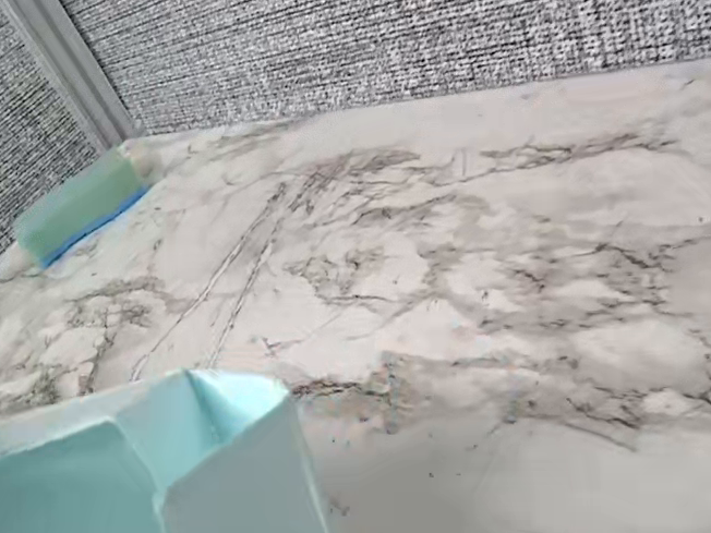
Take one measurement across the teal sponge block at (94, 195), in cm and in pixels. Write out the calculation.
Actual size ≈ 11.0 cm
Edge pixels: (23, 246), (135, 166)
Size in the image = √((135 − 23)² + (246 − 166)²) = 138 px
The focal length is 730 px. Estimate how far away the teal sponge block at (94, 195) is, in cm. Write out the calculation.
Distance = focal length × actual size ÷ size in the image = 730 × 11.0 ÷ 138 = 58.2 cm
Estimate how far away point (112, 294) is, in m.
0.50
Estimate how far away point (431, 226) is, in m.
0.37
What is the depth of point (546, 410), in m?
0.25
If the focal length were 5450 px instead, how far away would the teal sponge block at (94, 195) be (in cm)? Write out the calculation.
Distance = focal length × actual size ÷ size in the image = 5450 × 11.0 ÷ 138 = 434.4 cm
